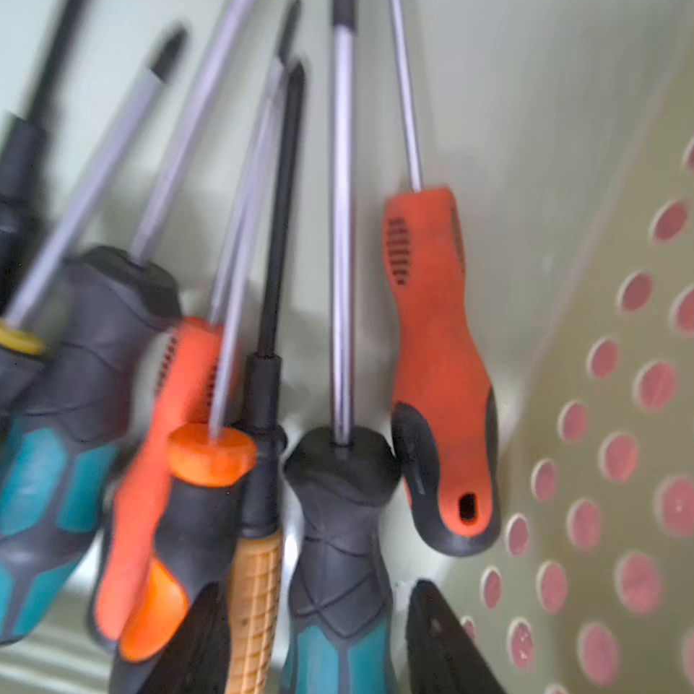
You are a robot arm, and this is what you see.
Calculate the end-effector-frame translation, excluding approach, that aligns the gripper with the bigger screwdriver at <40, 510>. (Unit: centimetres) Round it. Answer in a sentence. Adjust 7 centimeters left and 1 centimeter up.
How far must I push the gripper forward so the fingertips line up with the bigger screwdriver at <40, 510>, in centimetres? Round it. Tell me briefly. Still 2 centimeters.
